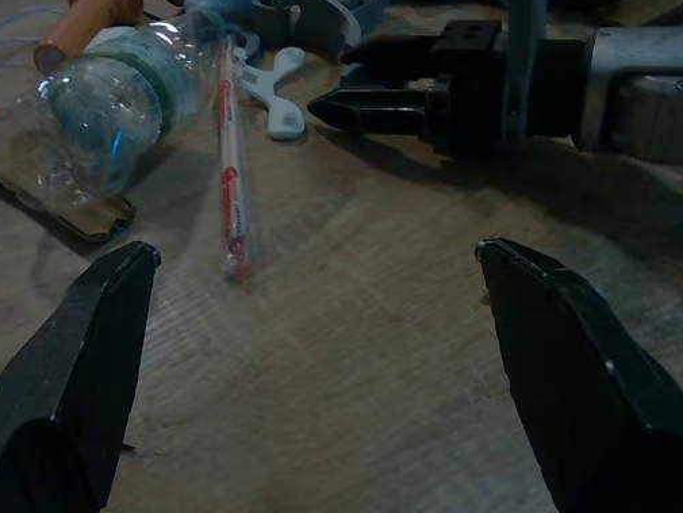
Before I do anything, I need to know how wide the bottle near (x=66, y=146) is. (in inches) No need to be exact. roughly 2 inches
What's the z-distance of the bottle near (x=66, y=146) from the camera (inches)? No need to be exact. roughly 9 inches
